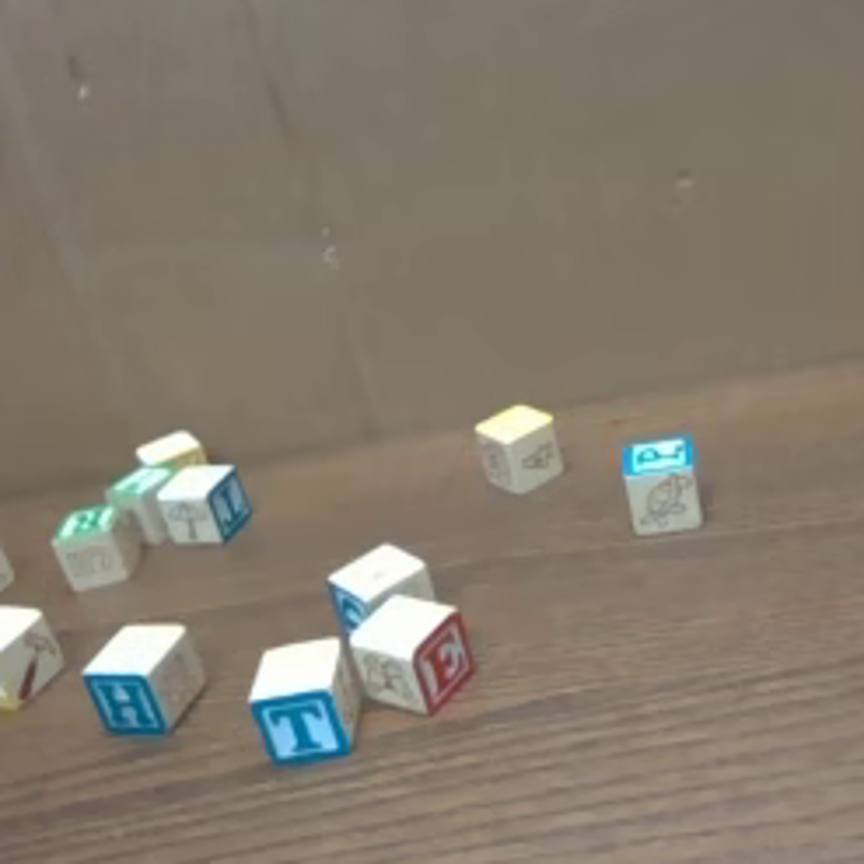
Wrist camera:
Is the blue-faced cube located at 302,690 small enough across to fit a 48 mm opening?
Yep
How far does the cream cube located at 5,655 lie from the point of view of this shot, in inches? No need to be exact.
Approximately 18 in
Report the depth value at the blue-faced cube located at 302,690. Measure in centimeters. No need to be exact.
Approximately 39 cm
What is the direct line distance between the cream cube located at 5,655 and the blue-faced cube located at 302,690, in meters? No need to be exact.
Approximately 0.16 m
